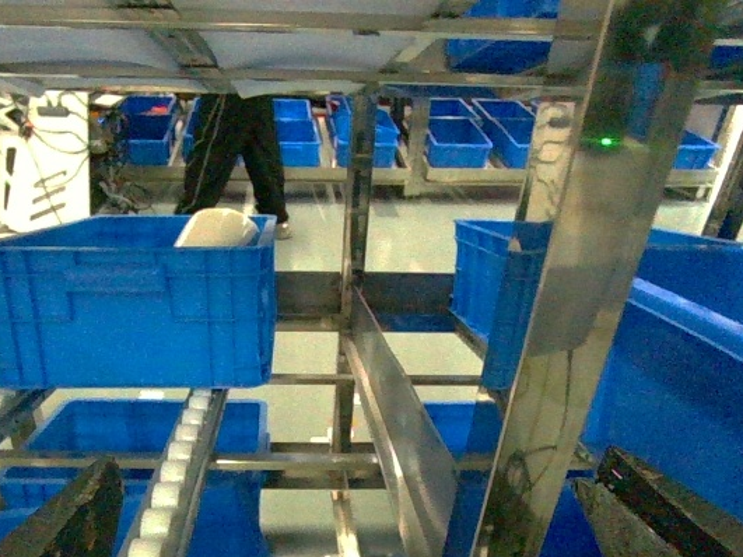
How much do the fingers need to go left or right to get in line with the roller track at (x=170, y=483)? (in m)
0.125 m left
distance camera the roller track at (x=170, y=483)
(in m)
0.477 m
